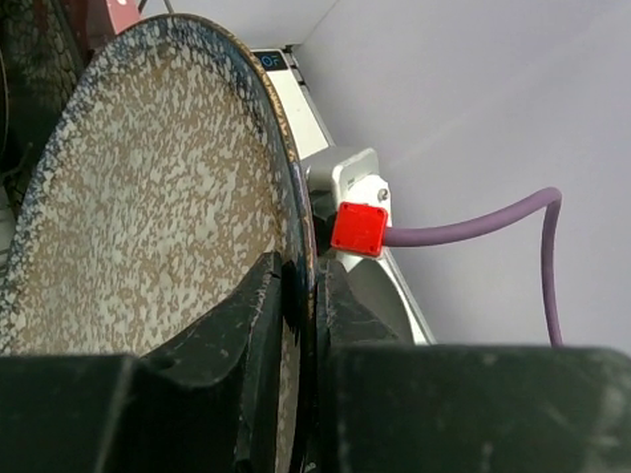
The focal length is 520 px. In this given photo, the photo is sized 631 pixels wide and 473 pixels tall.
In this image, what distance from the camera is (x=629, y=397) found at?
0.108 feet

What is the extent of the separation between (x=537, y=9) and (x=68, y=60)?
0.47m

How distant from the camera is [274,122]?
0.15 meters

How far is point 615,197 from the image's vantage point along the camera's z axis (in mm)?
545

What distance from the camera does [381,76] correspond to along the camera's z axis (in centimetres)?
71.2

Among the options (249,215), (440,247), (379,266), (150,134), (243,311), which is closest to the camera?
(243,311)

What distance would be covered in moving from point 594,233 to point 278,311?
56.9 cm

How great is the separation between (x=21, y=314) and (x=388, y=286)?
19.5 centimetres

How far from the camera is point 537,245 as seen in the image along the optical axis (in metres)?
0.62

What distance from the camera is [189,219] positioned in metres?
0.19

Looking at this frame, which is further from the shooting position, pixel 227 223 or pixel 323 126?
pixel 323 126

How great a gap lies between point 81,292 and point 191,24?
130 millimetres

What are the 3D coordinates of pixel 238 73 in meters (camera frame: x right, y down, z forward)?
(-0.026, -0.055, 0.173)

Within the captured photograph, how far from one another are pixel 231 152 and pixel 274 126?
0.03 m

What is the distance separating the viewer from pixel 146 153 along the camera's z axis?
0.22m

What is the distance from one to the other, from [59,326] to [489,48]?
0.54 meters

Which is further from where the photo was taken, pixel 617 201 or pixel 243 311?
pixel 617 201

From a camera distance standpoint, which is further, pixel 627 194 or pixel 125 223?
pixel 627 194

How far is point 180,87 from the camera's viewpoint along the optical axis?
0.663ft

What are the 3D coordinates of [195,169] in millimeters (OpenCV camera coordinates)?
(-44, -25, 192)

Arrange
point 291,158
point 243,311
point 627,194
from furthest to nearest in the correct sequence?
point 627,194 > point 291,158 > point 243,311

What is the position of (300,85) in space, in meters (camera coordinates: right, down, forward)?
(-0.022, -0.231, 0.787)

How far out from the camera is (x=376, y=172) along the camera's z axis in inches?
9.39
